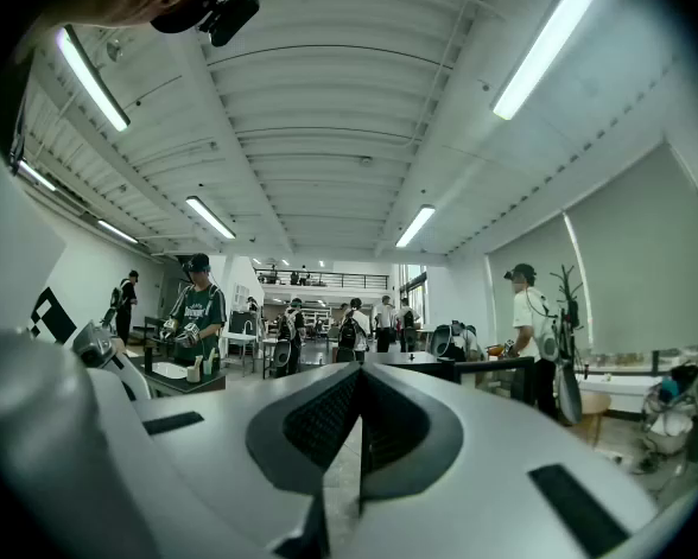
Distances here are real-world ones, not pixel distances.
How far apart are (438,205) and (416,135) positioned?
48.27 inches

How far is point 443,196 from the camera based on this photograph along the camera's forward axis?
2.085m

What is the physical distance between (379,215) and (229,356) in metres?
4.062

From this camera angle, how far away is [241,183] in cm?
186.3

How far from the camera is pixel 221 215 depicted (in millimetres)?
2684

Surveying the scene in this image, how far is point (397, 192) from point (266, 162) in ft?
5.254

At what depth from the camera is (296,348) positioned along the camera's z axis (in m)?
2.716

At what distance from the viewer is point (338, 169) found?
1802mm

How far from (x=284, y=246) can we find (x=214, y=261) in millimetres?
2033

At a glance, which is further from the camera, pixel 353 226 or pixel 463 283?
pixel 463 283

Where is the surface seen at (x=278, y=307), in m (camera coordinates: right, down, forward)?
(-1.760, 0.708, 4.321)

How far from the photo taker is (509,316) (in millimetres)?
2331

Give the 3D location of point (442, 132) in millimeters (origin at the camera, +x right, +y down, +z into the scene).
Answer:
(756, -1232, 1122)

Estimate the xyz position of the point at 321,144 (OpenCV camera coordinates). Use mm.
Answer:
(-287, -1299, 1482)

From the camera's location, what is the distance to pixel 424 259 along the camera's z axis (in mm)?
3940

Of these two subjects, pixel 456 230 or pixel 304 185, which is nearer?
pixel 304 185

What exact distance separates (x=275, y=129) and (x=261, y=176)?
2.337ft

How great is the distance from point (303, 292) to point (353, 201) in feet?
8.948

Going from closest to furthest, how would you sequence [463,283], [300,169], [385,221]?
[300,169] < [385,221] < [463,283]

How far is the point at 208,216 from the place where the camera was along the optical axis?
211.5 cm

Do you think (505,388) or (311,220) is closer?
(505,388)

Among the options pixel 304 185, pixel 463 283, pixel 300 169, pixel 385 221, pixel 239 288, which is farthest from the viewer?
pixel 239 288

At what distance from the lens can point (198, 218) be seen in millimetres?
2752
